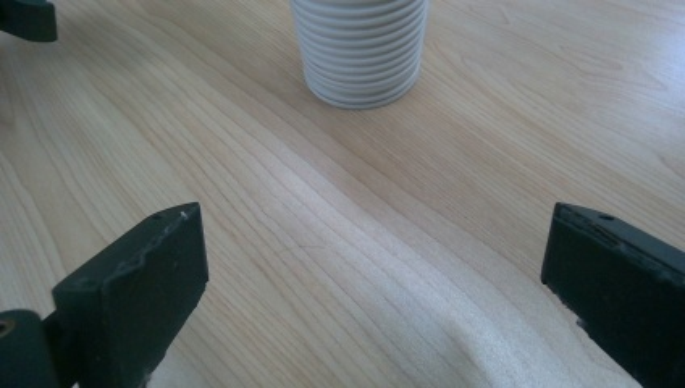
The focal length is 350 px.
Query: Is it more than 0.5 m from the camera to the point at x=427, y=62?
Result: nope
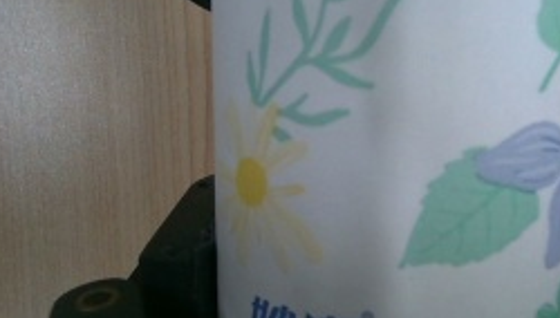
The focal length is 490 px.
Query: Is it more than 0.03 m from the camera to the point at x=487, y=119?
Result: yep
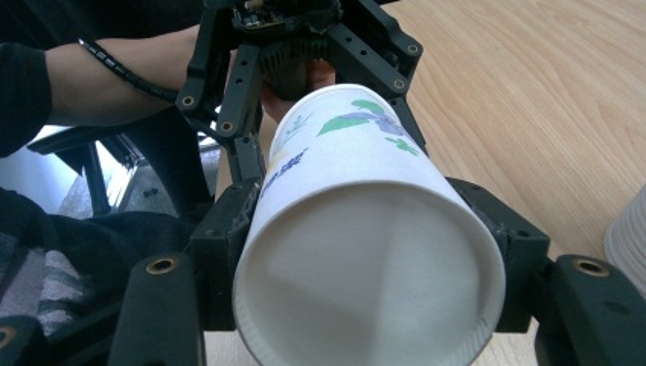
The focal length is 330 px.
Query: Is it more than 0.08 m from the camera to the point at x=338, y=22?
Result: yep
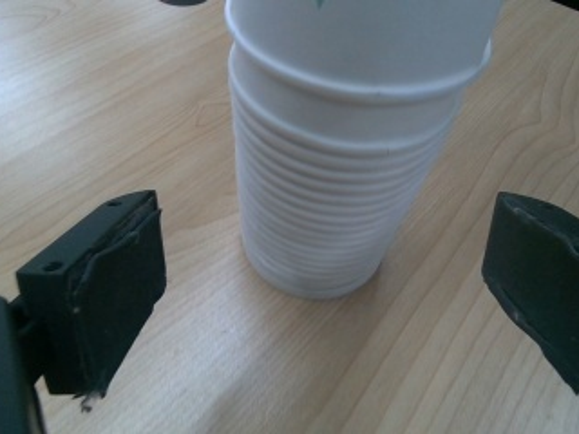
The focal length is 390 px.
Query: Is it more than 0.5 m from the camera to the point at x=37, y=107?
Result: nope
